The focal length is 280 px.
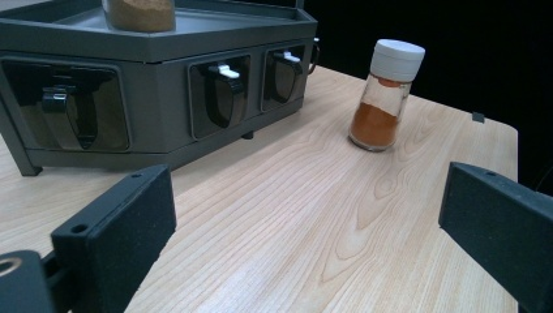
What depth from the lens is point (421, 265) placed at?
247 mm

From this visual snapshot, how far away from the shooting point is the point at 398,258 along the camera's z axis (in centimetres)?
25.1

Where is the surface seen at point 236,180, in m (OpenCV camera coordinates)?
(-0.045, 0.026, 0.318)

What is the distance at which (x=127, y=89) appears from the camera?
0.26 m

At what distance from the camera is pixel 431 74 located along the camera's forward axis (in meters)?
0.95

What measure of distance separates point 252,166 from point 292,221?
0.10 m

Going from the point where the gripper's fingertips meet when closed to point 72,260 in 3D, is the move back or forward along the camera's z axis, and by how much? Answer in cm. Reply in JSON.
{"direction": "back", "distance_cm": 5.7}

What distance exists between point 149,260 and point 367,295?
7.59 inches

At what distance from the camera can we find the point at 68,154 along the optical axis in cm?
28.9

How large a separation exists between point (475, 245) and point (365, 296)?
159 mm

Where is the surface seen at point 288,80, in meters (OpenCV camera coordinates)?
(0.016, -0.108, 0.399)

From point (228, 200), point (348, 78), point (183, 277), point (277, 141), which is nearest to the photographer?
point (183, 277)

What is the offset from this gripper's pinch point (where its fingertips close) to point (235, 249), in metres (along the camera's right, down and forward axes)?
(-0.045, 0.071, 0.127)

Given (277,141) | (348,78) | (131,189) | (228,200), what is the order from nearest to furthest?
(131,189) → (228,200) → (277,141) → (348,78)

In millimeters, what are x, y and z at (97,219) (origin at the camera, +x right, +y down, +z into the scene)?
(-39, 14, 61)

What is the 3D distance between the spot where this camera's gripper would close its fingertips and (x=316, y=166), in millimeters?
249

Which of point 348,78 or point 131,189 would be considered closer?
point 131,189

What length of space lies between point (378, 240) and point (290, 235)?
0.08 m

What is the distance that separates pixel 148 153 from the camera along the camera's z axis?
301 millimetres

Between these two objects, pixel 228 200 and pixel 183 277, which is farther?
pixel 228 200

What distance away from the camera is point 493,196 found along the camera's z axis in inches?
2.99

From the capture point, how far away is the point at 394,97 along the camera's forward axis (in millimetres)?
375

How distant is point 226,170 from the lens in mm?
330

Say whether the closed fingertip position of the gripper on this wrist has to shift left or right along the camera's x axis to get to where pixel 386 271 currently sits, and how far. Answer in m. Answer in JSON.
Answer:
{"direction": "right", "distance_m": 0.083}

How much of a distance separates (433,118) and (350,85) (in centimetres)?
20.1

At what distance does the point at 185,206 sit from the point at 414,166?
29.9cm

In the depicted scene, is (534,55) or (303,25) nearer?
(303,25)
